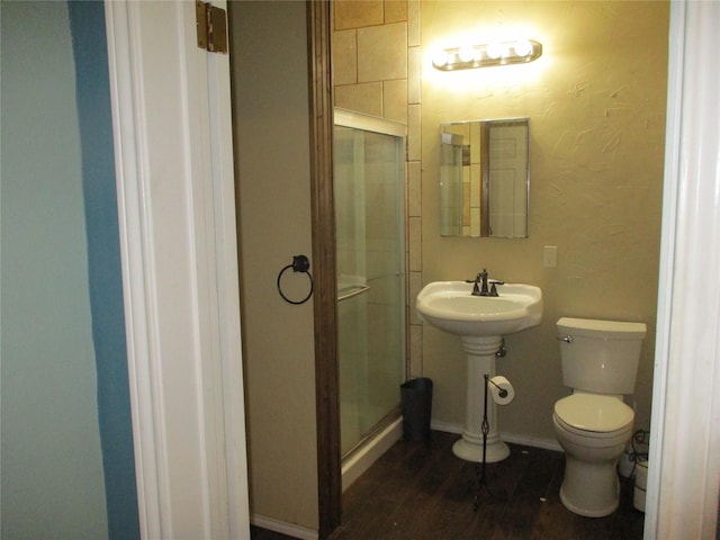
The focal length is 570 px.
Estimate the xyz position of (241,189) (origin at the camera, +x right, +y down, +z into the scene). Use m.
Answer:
(-0.48, -0.32, 2.30)

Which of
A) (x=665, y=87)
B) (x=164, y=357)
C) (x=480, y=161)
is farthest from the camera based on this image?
(x=480, y=161)

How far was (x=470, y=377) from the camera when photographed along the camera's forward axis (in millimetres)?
3068

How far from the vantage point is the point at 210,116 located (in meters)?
1.09

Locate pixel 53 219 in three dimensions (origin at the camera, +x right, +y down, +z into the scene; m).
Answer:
(-0.50, -0.08, 0.94)

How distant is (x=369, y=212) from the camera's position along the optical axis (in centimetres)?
310

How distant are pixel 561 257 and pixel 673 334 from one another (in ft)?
7.19

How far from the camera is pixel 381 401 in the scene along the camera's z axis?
326 cm

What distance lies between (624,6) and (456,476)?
244 cm

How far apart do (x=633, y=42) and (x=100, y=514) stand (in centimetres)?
290

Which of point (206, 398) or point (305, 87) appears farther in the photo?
point (305, 87)

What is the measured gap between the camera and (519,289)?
3.04m

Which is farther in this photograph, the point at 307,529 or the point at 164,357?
the point at 307,529

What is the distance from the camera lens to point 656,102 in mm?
2723

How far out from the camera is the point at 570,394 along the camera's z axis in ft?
10.0

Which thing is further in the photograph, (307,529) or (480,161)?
(480,161)

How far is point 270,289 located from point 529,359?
161 centimetres

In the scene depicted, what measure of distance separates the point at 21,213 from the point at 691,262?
1.04m

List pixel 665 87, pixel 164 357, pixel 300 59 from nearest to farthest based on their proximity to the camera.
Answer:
pixel 164 357 < pixel 300 59 < pixel 665 87

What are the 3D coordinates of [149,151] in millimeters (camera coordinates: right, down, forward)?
(-350, -197, 950)

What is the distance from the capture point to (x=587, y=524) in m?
2.47

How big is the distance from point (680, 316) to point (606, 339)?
1.98 m

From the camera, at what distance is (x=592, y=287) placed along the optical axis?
2.95m
